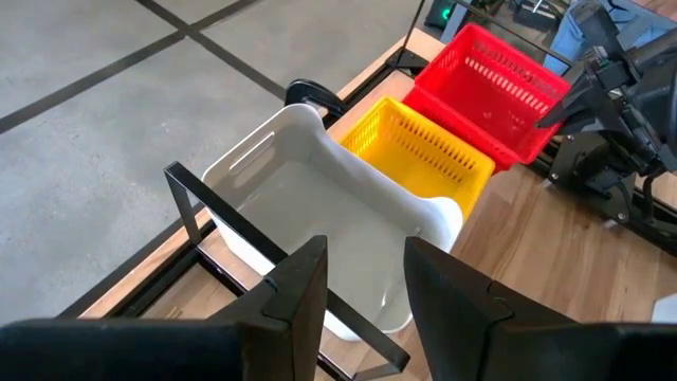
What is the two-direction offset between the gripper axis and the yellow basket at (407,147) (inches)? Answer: 3.1 right, then 1.8 down
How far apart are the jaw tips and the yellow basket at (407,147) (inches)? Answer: 14.7
